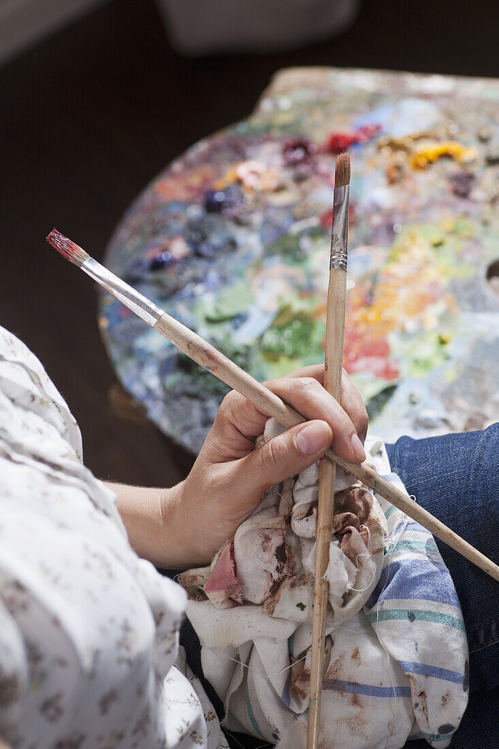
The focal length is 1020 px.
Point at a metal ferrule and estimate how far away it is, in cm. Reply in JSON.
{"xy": [340, 229], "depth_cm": 53.9}
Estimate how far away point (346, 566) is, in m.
0.513
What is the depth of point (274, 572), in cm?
52.1
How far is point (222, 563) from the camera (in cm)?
52.6
